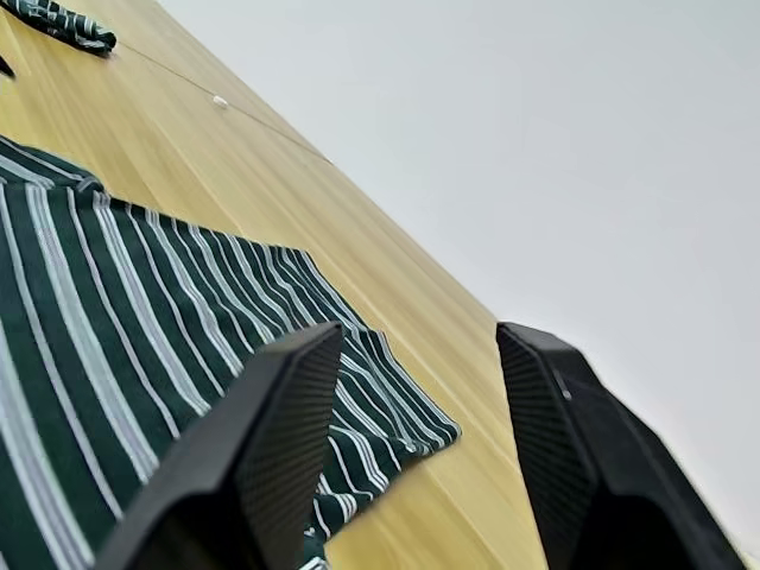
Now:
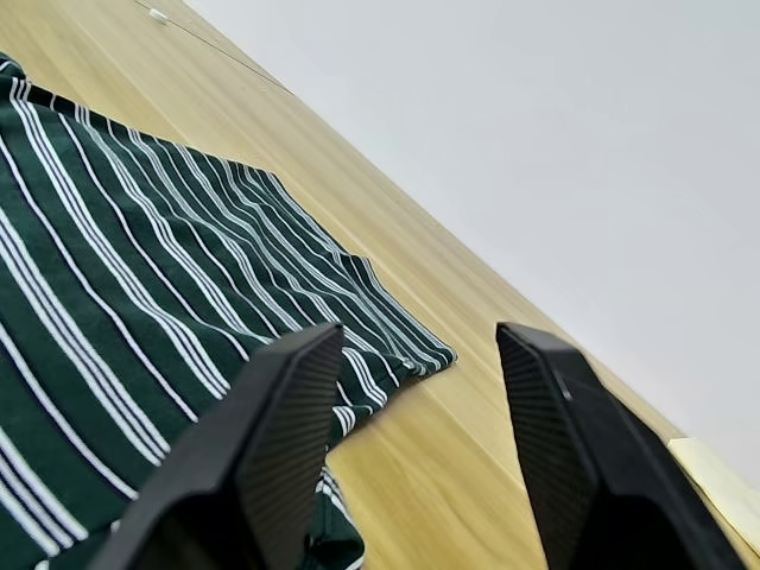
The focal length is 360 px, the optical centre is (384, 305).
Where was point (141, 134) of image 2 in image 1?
[200, 229]
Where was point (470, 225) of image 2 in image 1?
[484, 297]
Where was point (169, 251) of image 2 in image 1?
[212, 341]
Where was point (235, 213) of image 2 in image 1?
[271, 296]
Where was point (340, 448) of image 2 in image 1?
[340, 534]
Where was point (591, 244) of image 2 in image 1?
[601, 323]
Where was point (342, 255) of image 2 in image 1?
[361, 332]
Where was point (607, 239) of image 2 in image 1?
[616, 319]
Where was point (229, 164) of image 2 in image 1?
[270, 248]
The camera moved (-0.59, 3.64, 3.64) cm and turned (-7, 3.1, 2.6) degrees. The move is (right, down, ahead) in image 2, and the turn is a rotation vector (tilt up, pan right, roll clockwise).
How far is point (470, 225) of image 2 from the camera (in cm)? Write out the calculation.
Same point in image 1: (484, 297)
Lens distortion: small
Corrected for the turn = (484, 297) rotated by (7, -3.1, -2.6) degrees = (463, 249)
Parallax in y = 249 - 225 = 24 px
Pixels from centre = 249 - 305 = -56 px
Depth = (focal length × move down - pixels from centre × move ahead) / parallax = (360 × 3.64 - (-56) × 3.64) / 24 = (1310.4 - (-203.84)) / 24 = 1514.24 / 24 = 63.1 cm
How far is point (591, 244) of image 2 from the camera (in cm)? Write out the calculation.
Same point in image 1: (601, 323)
Lens distortion: small
Corrected for the turn = (601, 323) rotated by (7, -3.1, -2.6) degrees = (575, 270)
Parallax in y = 270 - 244 = 26 px
Pixels from centre = 270 - 305 = -35 px
Depth = (focal length × move down - pixels from centre × move ahead) / parallax = (360 × 3.64 - (-35) × 3.64) / 26 = (1310.4 - (-127.4)) / 26 = 1437.8 / 26 = 55.3 cm
